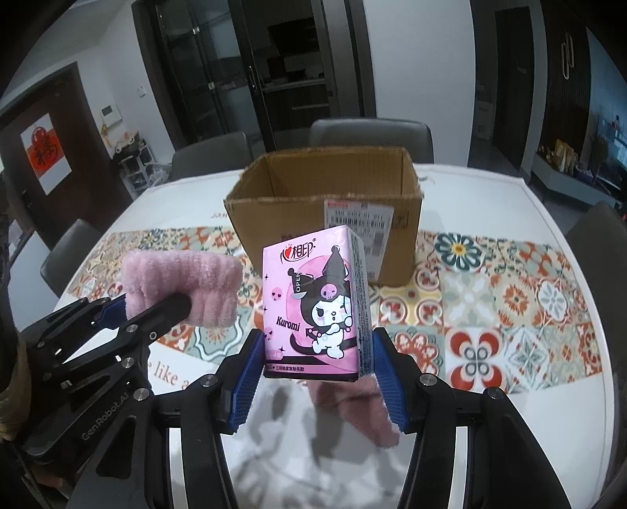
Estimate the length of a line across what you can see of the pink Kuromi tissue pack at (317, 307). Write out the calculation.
True size ≈ 6.9 cm
Edge pixels: (315, 232), (319, 379)
Size in pixels = √((319 - 315)² + (379 - 232)²) = 147 px
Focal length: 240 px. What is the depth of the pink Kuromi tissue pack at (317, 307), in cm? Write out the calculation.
Depth = focal length × true size / size in pixels = 240 × 6.9 / 147 = 11.3 cm
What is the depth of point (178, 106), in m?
1.339
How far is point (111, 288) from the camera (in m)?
0.444
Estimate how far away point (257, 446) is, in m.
0.218
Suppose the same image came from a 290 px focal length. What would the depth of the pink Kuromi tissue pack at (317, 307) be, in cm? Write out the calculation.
Depth = focal length × true size / size in pixels = 290 × 6.9 / 147 = 13.6 cm
